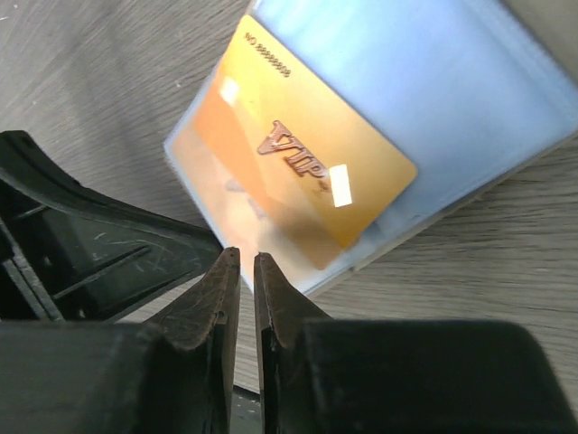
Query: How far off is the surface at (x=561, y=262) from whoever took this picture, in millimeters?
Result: 114 millimeters
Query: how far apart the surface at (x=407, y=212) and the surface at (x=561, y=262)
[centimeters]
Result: 4.2 centimeters
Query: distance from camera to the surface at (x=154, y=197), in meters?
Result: 0.234 meters
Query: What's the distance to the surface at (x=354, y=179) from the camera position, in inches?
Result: 5.2 inches
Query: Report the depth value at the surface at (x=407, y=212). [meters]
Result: 0.127 meters
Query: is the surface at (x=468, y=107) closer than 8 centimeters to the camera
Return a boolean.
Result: false
